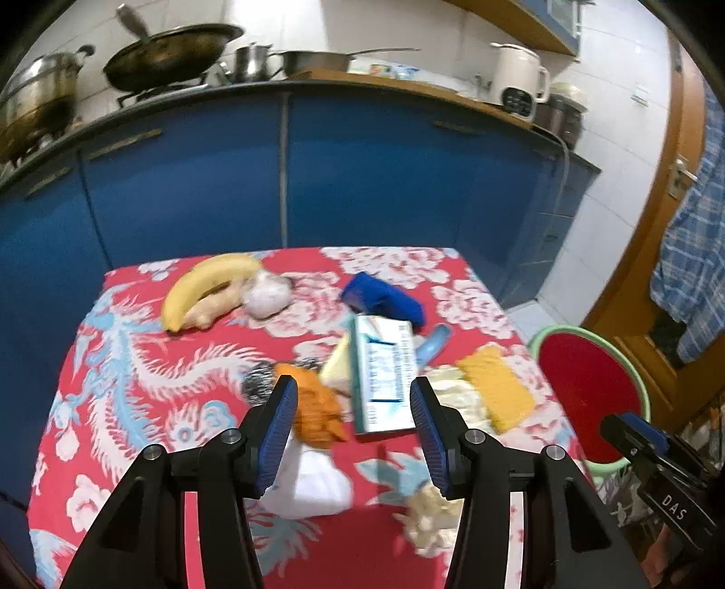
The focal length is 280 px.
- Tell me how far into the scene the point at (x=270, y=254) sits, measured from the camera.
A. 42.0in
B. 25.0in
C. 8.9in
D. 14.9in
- D
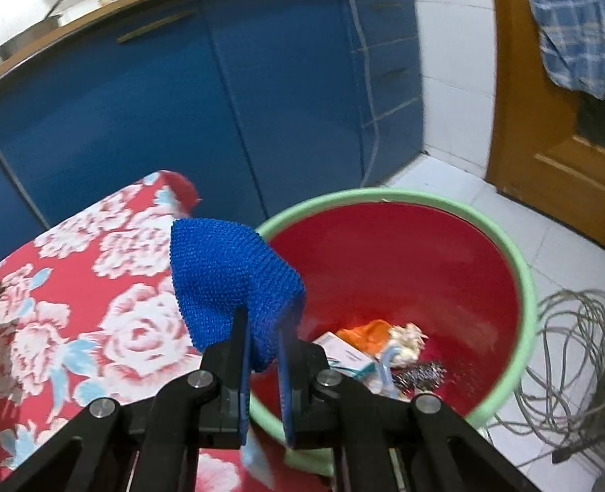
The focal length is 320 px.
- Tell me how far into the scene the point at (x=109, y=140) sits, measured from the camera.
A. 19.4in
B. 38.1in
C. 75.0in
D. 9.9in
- A
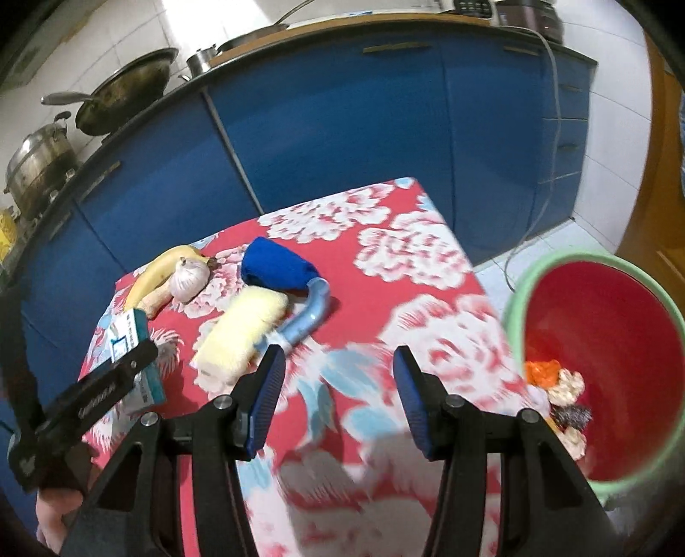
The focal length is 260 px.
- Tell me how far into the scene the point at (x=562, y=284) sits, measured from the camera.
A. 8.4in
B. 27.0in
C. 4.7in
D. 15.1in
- A
